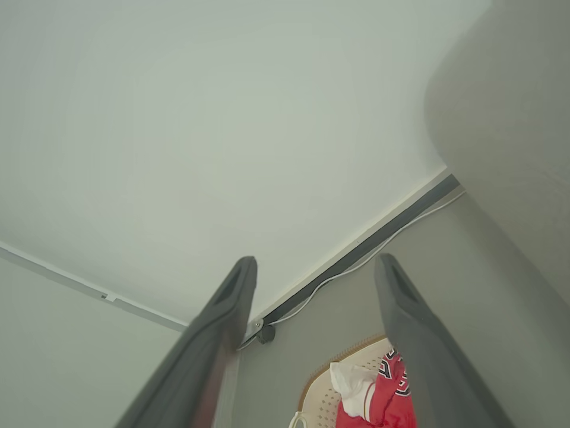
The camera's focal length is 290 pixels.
[INFO] depth at point <123, 238>: 79.3 cm
[INFO] distance from camera to the pale wall located at <170, 119>: 60.9 cm
[INFO] depth at point <514, 402>: 38.1 cm
[INFO] camera-to-point <43, 160> distance: 65.8 cm
[INFO] point <247, 283> z distance from camera: 9.7 cm
[INFO] estimated depth of point <47, 64>: 54.5 cm
